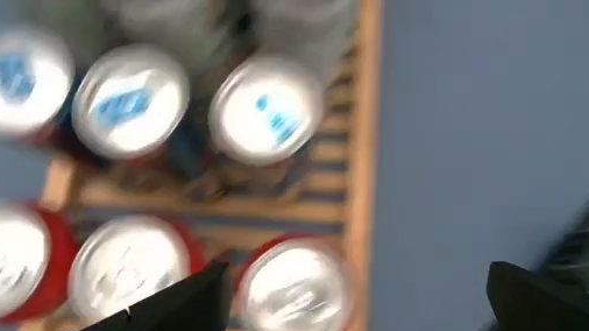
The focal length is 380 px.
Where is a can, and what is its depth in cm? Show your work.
Location: (13, 243)
Opposite edges: (13, 204), (13, 322)
Span in pixels = 322 - 204 = 118 px
Real span: about 4.6 cm
Depth = focal length * real span / span in pixels = 380 * 4.6 / 118 = 14.8 cm
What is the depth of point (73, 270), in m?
0.151
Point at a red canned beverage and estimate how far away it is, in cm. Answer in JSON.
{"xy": [140, 254], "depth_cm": 15.7}
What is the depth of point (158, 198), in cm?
29.6
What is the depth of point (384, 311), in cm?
29.9
